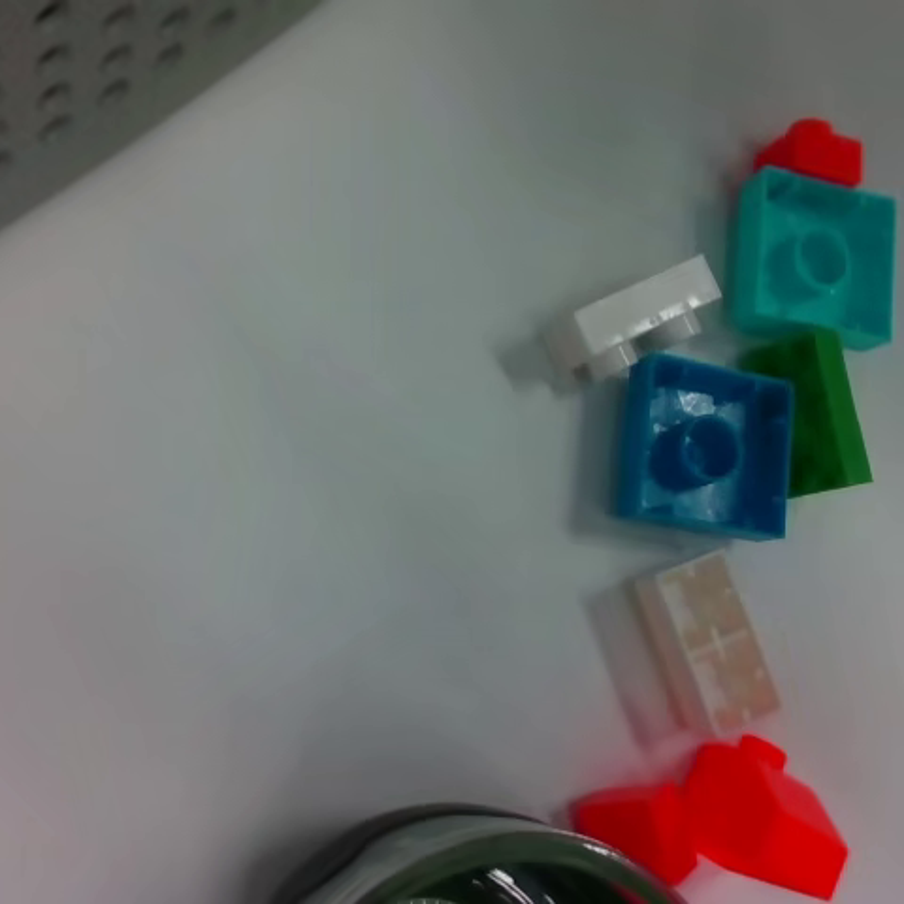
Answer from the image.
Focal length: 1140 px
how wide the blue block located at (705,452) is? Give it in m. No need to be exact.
around 0.03 m
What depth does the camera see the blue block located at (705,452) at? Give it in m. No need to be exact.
around 0.22 m
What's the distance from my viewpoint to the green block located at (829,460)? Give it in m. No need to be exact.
around 0.22 m
